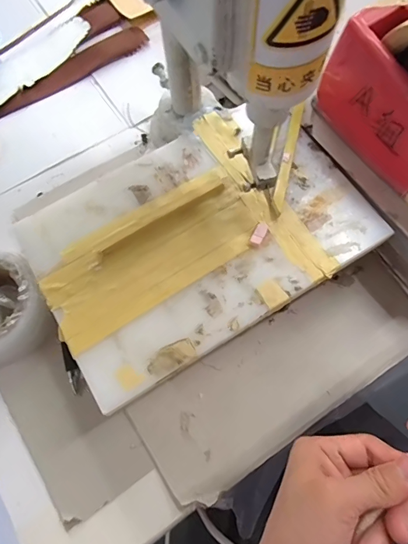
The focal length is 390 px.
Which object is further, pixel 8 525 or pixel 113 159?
pixel 113 159

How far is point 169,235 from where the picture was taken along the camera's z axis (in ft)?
1.188

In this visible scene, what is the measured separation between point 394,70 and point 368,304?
0.698 ft

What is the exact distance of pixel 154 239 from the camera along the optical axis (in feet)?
1.182

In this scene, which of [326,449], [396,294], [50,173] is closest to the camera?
[326,449]

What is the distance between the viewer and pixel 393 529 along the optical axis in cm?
23.6

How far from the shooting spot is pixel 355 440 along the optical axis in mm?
277

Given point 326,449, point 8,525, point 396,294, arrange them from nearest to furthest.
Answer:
point 326,449, point 8,525, point 396,294

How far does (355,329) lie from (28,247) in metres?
0.326

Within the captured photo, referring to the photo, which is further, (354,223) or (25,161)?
(25,161)

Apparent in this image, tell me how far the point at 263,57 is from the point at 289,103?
1.53 inches

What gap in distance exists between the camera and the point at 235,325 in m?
0.335

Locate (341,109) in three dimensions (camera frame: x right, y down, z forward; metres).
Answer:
(0.129, -0.153, 0.368)

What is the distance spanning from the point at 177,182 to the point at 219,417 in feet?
0.745

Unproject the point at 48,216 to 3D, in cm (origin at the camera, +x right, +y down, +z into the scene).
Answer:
(-14.8, -5.3, 37.4)

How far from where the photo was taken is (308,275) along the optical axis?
1.138ft

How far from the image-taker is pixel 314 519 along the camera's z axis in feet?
0.776

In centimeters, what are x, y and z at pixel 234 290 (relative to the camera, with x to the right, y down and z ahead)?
(2.7, 1.6, 34.4)

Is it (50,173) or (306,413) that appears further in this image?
(50,173)

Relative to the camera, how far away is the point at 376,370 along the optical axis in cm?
37.6

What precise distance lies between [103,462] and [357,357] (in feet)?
0.842

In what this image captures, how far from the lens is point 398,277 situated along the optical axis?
1.306 feet

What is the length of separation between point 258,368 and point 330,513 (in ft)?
0.508
